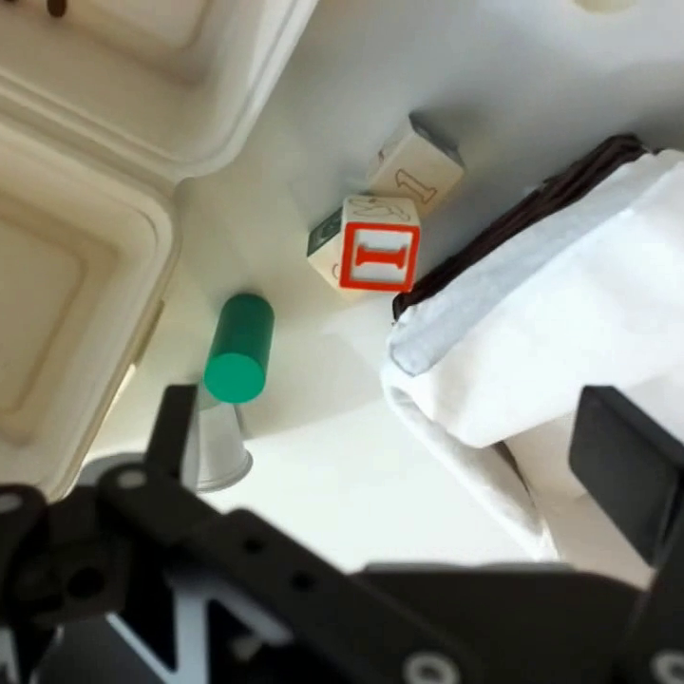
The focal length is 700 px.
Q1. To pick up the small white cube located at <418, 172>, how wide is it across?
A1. About 3.6 cm.

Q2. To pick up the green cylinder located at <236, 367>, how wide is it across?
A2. About 2.7 cm.

